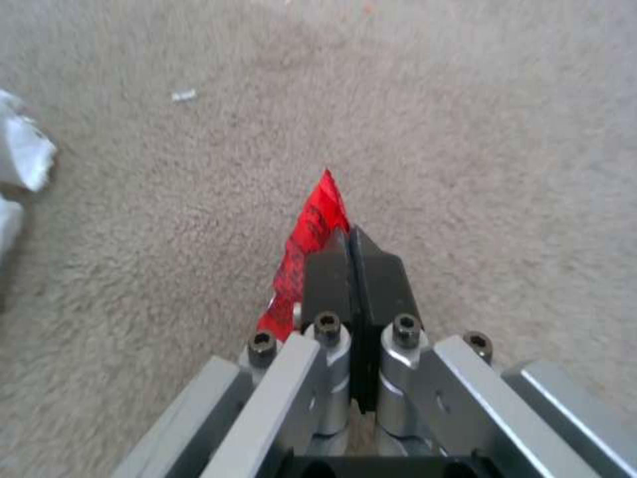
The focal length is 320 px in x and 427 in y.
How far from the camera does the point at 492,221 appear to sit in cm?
17.6

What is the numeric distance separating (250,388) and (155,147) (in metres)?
0.133

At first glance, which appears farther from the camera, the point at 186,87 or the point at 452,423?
the point at 186,87

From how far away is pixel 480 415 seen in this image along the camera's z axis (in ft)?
0.218

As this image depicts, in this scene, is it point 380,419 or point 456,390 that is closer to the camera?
point 456,390

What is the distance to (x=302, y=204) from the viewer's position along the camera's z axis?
0.169 meters

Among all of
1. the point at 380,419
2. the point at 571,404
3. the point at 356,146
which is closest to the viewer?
the point at 571,404

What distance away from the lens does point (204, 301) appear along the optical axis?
142 millimetres

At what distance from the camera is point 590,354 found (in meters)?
0.147

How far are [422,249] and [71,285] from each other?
0.161 meters

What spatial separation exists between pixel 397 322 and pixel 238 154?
0.122m

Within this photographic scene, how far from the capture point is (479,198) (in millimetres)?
182

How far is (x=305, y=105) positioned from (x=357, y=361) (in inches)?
5.36

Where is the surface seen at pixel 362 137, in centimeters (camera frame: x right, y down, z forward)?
(2.6, -4.6, 19.3)

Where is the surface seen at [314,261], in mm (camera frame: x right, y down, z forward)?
(-2, 6, 113)

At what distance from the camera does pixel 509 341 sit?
0.483 ft

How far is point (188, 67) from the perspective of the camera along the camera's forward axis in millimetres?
206

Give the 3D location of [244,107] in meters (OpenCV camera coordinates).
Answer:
(-0.044, -0.060, 0.195)

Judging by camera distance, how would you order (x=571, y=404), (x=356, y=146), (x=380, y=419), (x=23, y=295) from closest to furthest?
(x=571, y=404) → (x=380, y=419) → (x=23, y=295) → (x=356, y=146)

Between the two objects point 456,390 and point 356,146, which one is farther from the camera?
point 356,146

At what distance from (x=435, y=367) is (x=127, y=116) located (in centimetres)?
18.8

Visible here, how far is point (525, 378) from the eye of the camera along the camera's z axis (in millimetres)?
75

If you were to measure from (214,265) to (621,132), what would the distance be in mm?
267
